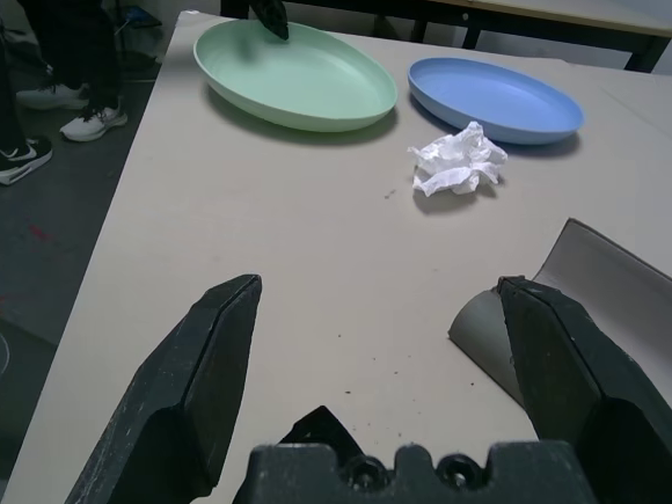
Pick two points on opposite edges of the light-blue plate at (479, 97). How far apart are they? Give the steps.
Physical span: about 18.1 cm
Endpoints: (408, 76), (579, 128)
Apparent span = sqrt((579 - 408)^2 + (128 - 76)^2) = 179 px
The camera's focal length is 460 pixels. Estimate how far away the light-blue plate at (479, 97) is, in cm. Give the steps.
Depth = focal length * physical span / apparent span = 460 * 18.1 / 179 = 46.5 cm
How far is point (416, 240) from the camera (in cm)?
29.5
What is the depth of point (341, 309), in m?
0.236
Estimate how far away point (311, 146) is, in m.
0.364
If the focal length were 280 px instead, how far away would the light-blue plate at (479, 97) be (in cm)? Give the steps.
Depth = focal length * physical span / apparent span = 280 * 18.1 / 179 = 28.3 cm
